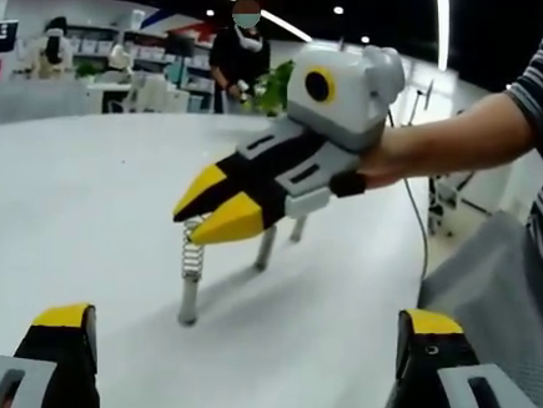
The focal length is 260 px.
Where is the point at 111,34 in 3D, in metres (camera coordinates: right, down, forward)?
(-2.792, -2.984, 3.320)

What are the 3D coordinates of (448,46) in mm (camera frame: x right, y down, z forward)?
(3073, -2564, 3125)

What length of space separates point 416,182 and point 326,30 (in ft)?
15.663

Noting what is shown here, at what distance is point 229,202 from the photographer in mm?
172

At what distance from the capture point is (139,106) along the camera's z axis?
8.089 feet

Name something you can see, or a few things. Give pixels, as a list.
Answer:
- coil (189, 247)

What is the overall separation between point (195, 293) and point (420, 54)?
17.514ft

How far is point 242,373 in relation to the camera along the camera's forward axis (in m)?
0.178

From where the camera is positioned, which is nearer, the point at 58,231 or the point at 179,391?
the point at 179,391

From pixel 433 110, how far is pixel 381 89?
188.81 inches

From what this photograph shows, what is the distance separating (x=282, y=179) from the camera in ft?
0.604

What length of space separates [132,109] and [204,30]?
336.6cm

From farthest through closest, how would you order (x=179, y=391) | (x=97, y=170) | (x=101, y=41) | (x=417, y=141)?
(x=101, y=41) → (x=97, y=170) → (x=417, y=141) → (x=179, y=391)

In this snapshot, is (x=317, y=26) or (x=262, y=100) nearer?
(x=262, y=100)

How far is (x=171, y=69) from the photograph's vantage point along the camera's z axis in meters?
3.439

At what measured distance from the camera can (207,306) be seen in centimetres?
23.6

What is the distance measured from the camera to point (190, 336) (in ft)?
0.650

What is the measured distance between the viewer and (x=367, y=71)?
157 millimetres
